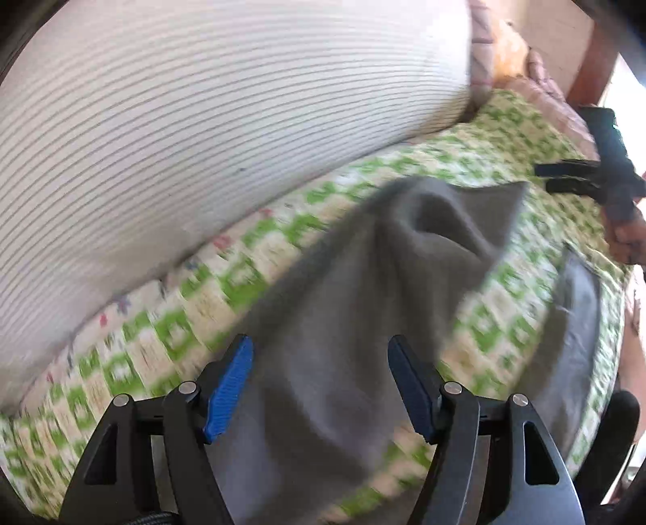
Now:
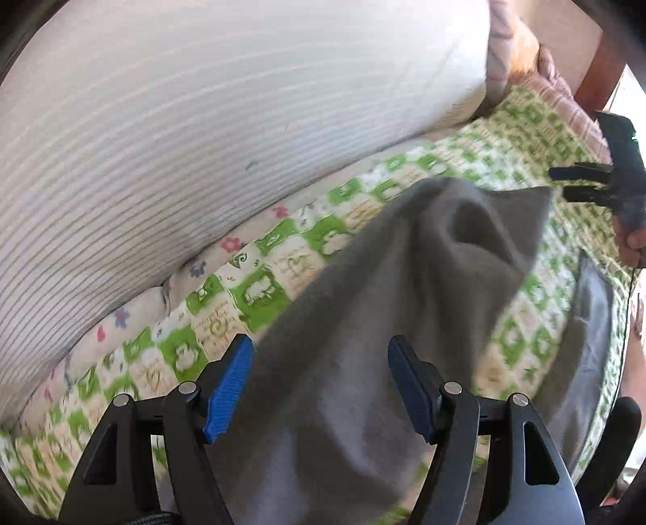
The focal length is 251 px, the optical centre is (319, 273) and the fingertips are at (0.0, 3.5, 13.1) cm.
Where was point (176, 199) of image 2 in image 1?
[174, 200]
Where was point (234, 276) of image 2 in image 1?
[222, 266]
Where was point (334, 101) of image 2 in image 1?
[315, 111]
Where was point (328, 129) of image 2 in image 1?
[310, 137]
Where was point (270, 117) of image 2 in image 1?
[257, 127]
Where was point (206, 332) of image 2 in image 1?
[196, 314]
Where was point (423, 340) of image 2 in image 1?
[387, 322]
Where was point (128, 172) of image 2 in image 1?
[128, 177]
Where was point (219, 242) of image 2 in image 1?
[212, 240]
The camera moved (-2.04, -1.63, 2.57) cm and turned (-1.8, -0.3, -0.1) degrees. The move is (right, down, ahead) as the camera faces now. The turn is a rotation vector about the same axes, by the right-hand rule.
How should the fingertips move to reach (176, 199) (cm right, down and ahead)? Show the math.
Same point in image 1: (174, 200)
Lens distortion: too large to triangulate
Depth by eye ~ 21.9 cm
Right of the camera ~ -14.7 cm
Down from the camera ~ -7.6 cm
Offset = (right, down, depth) - fingertips = (-14.7, -7.6, 21.9) - (0.0, 3.5, 13.1) = (-14.7, -11.1, 8.8) cm
Between the fingers? no
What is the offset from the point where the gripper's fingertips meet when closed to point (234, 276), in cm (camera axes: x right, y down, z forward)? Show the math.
Same point in image 1: (222, 266)
Lens distortion: small
With the camera's turn undone = (222, 266) rotated by (1.8, 0.3, 0.1) degrees = (223, 258)
Shift in y = 258 - 276 = -18 px
Pixels from centre = 258 - 273 = -15 px
Depth = (focal length * move down - pixels from centre * move ahead) / shift = (251 * (-1.63) - (-15) * 2.57) / (-18) = (-409.13 - (-38.55)) / (-18) = -370.58 / (-18) = 20.6 cm
Right of the camera ~ -7.3 cm
Down from the camera ~ 0.2 cm
Offset = (right, down, depth) - fingertips = (-7.3, 0.2, 20.6) - (0.0, 3.5, 13.1) = (-7.3, -3.3, 7.5) cm
Between the fingers? no
